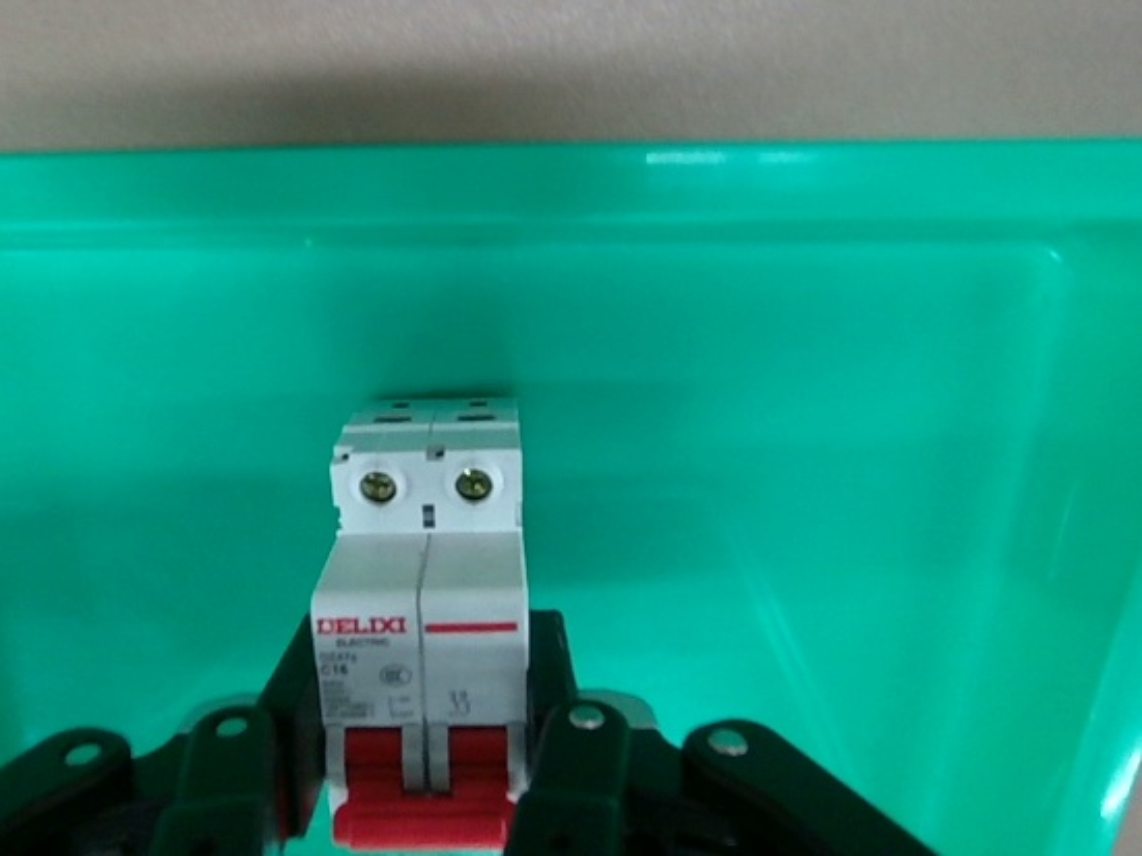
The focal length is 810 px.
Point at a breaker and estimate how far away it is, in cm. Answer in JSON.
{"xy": [421, 597], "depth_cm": 13.9}
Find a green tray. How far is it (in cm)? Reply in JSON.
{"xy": [825, 380], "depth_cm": 18.5}
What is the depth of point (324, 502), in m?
0.203
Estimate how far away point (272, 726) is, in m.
0.116
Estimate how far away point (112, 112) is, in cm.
16.9
